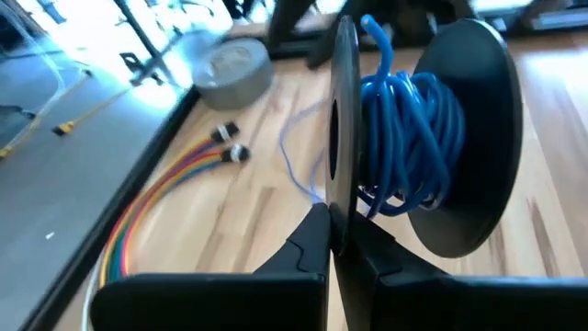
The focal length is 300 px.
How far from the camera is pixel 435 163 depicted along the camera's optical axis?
0.292ft

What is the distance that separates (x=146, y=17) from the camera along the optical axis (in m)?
3.083

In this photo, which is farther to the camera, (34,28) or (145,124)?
(34,28)

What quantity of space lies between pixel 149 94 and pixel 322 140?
233.9 centimetres

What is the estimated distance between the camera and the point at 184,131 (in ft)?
1.625

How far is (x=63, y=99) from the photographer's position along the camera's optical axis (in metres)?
2.659

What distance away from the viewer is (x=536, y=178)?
0.298 meters

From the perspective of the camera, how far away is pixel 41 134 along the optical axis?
91.82 inches

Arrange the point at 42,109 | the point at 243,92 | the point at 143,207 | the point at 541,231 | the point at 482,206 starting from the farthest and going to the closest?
1. the point at 42,109
2. the point at 243,92
3. the point at 143,207
4. the point at 541,231
5. the point at 482,206

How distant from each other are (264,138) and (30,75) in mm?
4087

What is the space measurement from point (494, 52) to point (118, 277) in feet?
1.296

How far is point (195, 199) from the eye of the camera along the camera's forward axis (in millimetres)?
394

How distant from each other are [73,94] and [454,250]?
11.156 ft

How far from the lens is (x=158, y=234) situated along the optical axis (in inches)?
14.57

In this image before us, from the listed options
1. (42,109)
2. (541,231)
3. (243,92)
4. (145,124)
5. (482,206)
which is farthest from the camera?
(42,109)

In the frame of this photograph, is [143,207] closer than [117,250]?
No

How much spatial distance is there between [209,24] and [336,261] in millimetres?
3418

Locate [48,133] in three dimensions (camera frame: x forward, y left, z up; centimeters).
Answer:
(230.8, 195.0, 27.3)

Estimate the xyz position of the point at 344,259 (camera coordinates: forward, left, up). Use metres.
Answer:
(0.081, -0.013, -0.025)

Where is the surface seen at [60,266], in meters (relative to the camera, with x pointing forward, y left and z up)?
(1.414, 1.137, -0.469)

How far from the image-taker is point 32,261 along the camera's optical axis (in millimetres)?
1478

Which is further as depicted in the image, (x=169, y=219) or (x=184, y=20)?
(x=184, y=20)

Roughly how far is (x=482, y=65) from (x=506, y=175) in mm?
34
